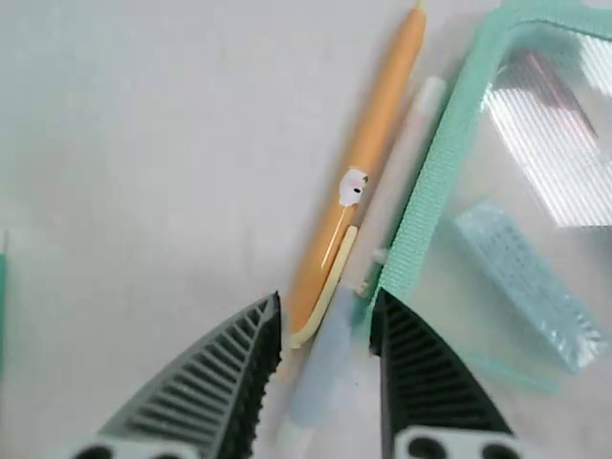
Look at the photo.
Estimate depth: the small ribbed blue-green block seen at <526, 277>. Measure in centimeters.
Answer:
Maybe 15.6 centimeters.
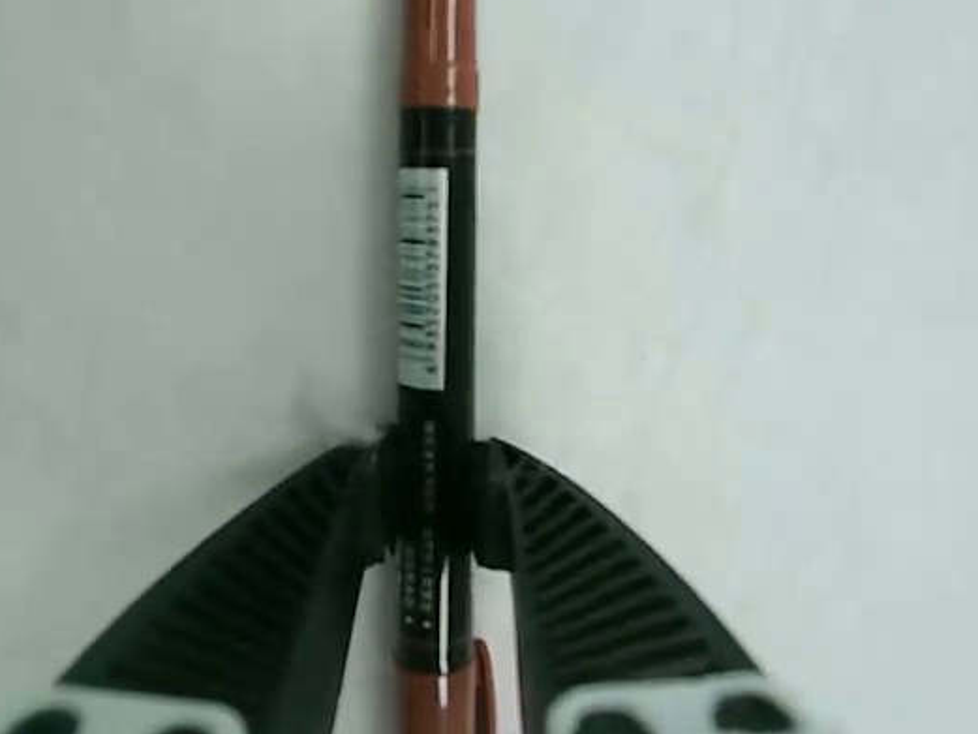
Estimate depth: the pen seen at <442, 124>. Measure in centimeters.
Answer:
Maybe 12.5 centimeters.
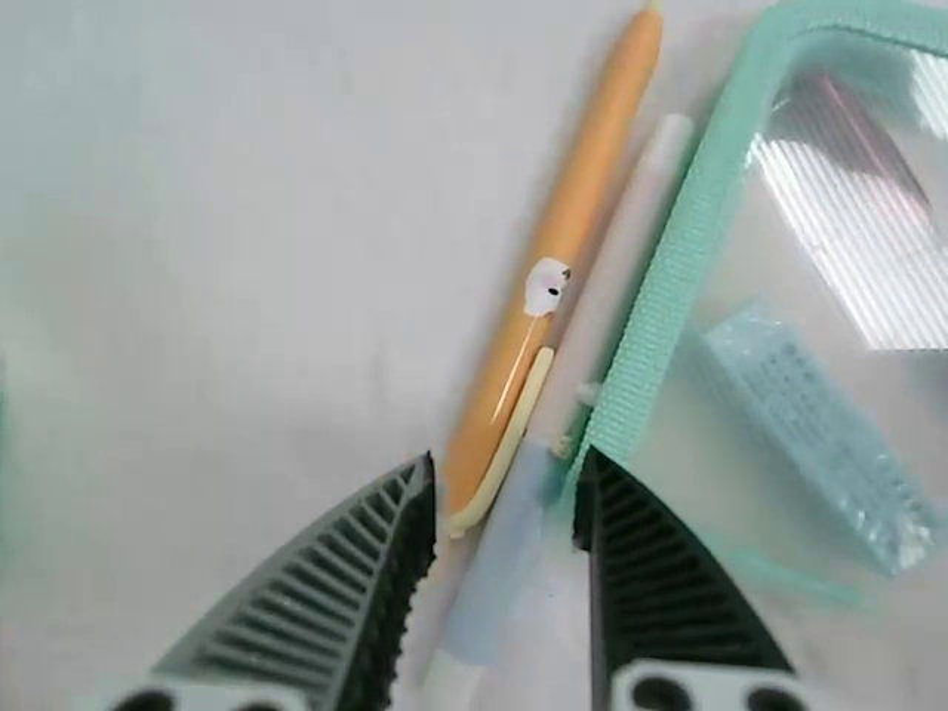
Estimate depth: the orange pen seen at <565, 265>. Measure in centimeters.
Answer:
Maybe 16.0 centimeters.
